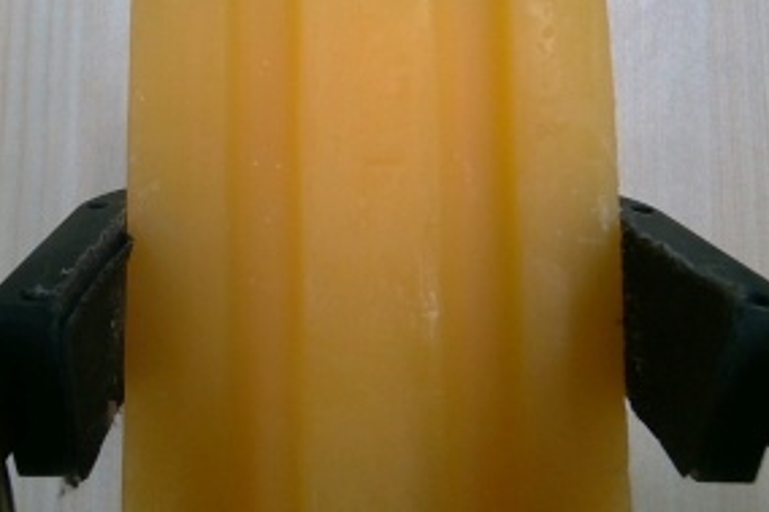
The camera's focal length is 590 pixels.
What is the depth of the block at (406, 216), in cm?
7.9
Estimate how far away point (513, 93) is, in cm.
7.9
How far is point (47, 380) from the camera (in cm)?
6.6
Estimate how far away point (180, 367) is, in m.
0.078
